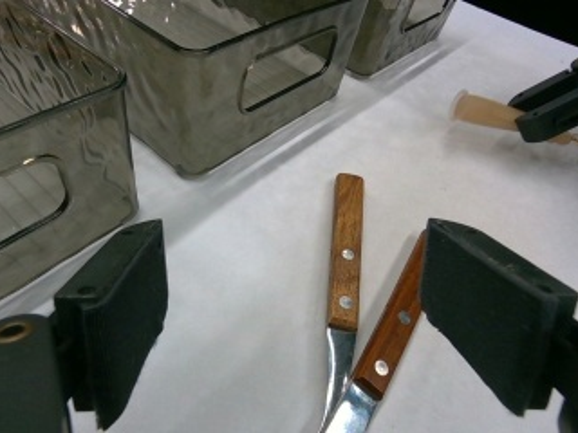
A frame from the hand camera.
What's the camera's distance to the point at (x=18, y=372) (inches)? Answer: 2.1 in.
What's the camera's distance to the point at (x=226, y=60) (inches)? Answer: 6.9 in.
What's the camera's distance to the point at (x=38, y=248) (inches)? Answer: 5.9 in.
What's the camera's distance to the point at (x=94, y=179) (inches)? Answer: 6.1 in.
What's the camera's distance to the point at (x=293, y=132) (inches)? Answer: 10.4 in.
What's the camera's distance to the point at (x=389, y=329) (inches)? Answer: 6.6 in.
